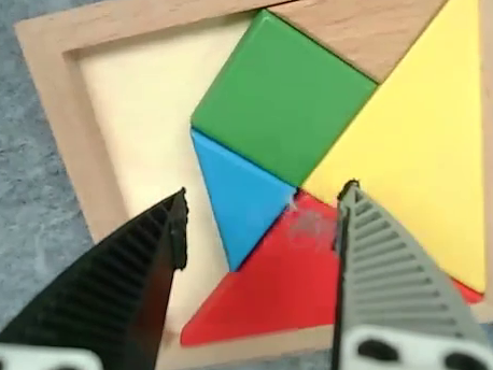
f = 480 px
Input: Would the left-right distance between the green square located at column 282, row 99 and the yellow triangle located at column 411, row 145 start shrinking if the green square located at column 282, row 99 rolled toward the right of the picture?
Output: yes
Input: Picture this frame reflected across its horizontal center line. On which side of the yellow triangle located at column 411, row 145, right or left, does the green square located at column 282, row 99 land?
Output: left
